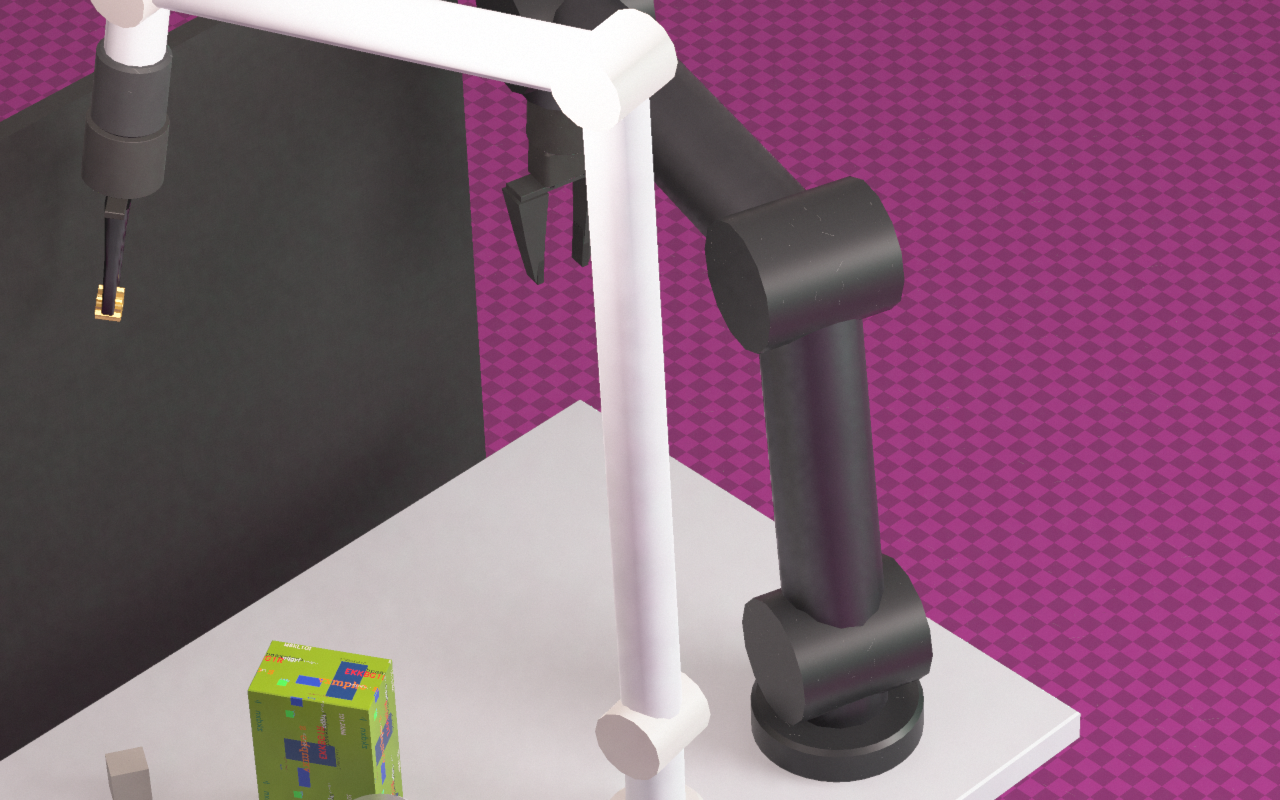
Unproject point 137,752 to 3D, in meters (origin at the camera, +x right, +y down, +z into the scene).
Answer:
(-0.399, 0.280, 3.792)

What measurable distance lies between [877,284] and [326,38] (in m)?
0.457

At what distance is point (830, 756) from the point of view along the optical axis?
3.771 meters

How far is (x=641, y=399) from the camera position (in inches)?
135.59

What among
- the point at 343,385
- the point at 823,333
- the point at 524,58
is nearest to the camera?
the point at 524,58

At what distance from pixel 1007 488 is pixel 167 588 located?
1.473 metres

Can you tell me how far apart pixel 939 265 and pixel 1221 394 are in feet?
1.320

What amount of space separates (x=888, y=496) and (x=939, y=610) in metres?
0.201

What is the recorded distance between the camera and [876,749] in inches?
148.64

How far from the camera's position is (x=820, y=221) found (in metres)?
3.569

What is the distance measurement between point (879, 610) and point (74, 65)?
2546 millimetres

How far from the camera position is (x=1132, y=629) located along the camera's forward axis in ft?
16.917

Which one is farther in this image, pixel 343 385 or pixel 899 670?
pixel 343 385

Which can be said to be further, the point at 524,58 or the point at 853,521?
the point at 853,521

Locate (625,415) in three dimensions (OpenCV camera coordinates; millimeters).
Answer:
(-10, 11, 3452)

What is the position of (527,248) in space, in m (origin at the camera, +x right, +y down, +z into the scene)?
(-0.096, -0.129, 4.064)

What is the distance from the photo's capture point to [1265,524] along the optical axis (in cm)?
528.7

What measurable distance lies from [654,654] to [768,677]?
0.710ft

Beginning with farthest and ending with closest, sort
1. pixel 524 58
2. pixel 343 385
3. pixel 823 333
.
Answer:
pixel 343 385 → pixel 823 333 → pixel 524 58

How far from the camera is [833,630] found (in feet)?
12.236

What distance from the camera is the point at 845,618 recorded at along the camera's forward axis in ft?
12.232

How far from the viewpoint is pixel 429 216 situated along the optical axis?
4.156 metres
